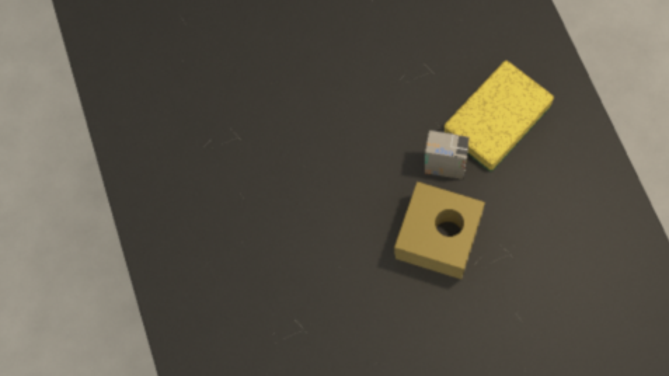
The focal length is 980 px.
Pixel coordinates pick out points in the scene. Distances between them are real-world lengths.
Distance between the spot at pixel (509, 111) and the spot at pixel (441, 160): 108 mm
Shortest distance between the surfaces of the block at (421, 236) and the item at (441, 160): 28 mm
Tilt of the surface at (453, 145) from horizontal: 0 deg
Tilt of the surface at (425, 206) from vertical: 90 deg
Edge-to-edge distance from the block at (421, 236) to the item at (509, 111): 53 mm
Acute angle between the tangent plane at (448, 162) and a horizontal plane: 89 deg
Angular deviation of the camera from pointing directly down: 20 deg
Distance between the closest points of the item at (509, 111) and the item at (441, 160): 5 mm
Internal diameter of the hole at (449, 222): 32 mm
